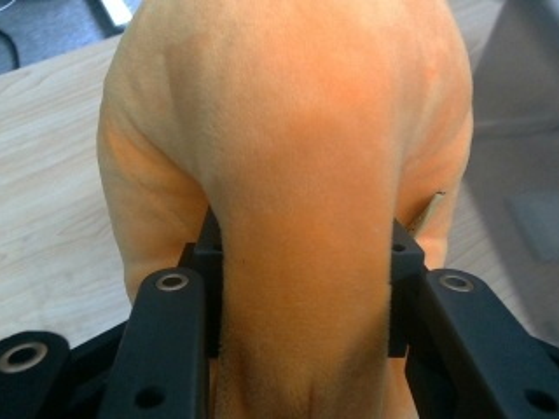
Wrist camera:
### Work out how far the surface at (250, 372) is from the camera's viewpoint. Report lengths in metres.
Approximately 0.076 m.

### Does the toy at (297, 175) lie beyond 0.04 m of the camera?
Yep.

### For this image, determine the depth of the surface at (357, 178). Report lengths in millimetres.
74 mm, roughly.

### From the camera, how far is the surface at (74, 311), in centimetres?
That's 23.6 cm.

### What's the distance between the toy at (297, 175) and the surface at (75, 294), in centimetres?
22.8 cm

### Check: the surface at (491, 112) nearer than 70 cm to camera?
Yep.

